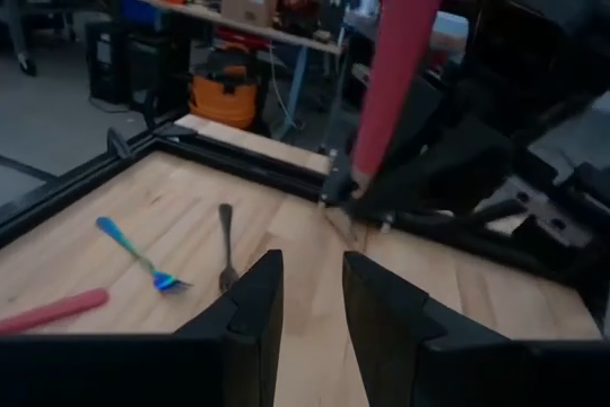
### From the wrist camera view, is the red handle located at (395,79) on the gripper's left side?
No.

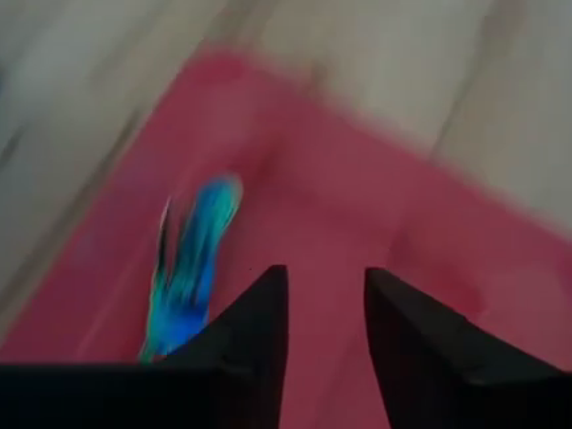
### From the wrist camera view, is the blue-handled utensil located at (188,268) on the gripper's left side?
Yes.

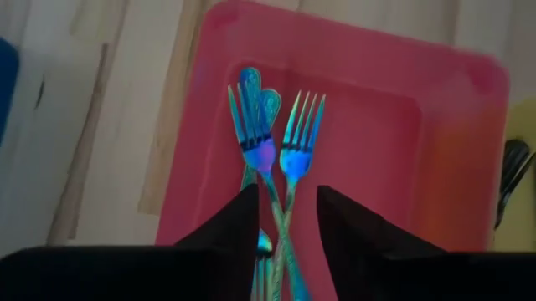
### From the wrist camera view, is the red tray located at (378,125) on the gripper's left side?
No.

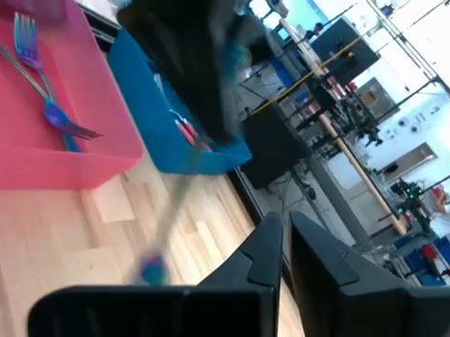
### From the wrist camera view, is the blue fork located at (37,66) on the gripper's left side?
Yes.

